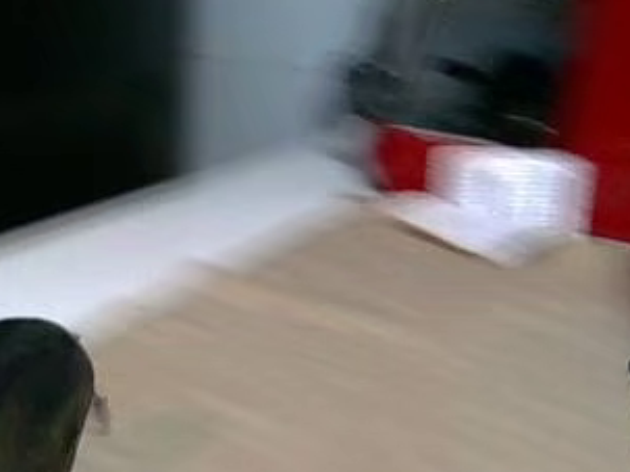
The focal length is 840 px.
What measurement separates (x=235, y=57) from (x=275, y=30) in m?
0.049

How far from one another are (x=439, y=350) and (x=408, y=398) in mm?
43

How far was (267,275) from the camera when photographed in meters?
0.352

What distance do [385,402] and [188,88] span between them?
60.1cm

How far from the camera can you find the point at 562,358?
0.972ft

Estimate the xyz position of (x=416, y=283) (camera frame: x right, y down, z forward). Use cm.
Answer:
(4.3, 2.1, 36.2)

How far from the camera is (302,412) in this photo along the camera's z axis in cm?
23.9

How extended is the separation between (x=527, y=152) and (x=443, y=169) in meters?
0.047

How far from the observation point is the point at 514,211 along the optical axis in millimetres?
456

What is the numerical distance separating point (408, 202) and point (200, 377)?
24.4cm

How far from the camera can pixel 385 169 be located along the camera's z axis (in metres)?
0.511

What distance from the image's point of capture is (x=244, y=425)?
228mm

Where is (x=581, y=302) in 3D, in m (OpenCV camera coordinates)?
(0.113, 0.028, 0.358)

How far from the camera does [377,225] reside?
440mm

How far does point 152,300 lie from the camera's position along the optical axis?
312mm

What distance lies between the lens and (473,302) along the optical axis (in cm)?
34.6

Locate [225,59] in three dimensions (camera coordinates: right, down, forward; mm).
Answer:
(-88, -173, 838)

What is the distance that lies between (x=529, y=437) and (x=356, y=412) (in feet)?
0.162
